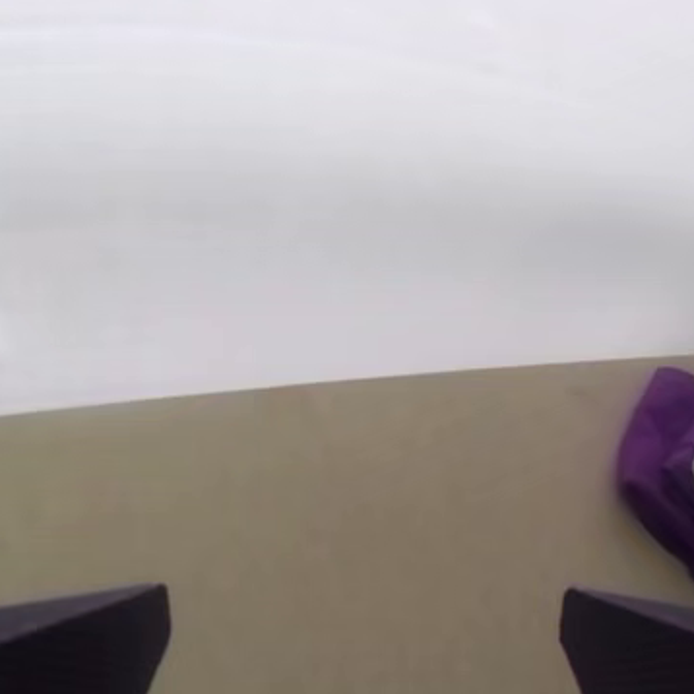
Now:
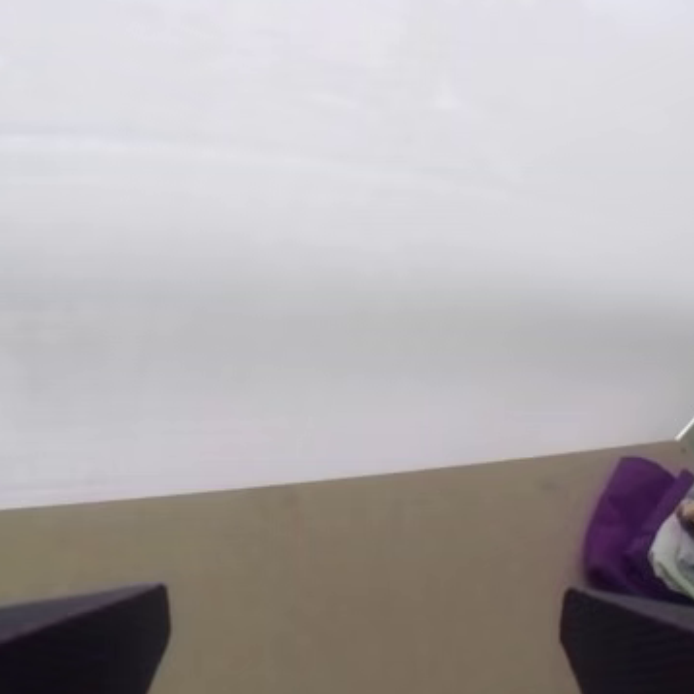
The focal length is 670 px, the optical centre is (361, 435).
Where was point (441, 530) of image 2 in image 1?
[466, 437]
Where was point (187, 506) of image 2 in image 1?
[192, 412]
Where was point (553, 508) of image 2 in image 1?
[585, 417]
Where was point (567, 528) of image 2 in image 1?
[600, 439]
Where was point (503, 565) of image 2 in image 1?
[532, 476]
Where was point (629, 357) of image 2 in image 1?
[666, 263]
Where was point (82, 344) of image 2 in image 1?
[80, 243]
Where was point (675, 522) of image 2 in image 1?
out of view
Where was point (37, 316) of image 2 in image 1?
[30, 216]
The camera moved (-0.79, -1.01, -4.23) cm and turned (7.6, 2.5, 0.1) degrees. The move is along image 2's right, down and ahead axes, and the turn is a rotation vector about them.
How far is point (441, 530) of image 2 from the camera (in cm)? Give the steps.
Match in image 1: (466, 437)
Lens distortion: small
With the camera's turn undone = (466, 437) rotated by (-7.6, -2.5, -0.1) degrees = (437, 526)
Shift in x = 437 - 441 = -4 px, too small to triangulate
Estimated depth ~ 61.1 cm
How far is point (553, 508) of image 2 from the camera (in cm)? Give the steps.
Match in image 1: (585, 417)
Lens distortion: too large to triangulate
Estimated depth ~ 68.5 cm
